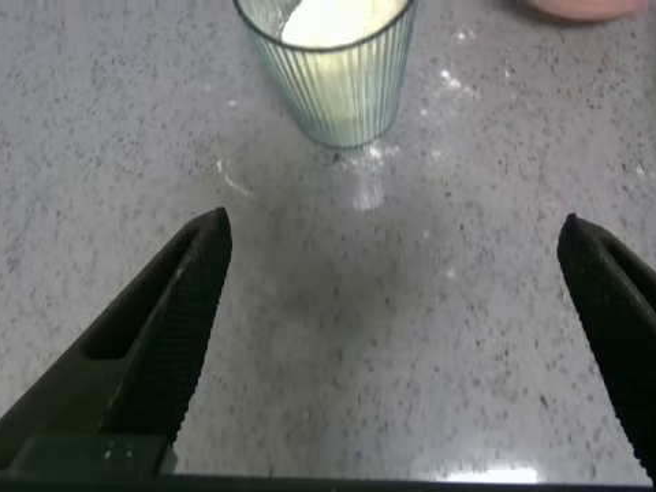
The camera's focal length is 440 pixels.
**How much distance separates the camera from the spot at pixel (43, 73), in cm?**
Roughly 33.1cm.

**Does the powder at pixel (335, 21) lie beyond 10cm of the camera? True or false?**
True

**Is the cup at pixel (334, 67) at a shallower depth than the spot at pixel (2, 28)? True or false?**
True

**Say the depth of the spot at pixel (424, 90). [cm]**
I'd say 29.0cm.

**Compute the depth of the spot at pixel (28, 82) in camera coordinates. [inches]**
Close to 13.0in.

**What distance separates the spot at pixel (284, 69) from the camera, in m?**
Maybe 0.203m.

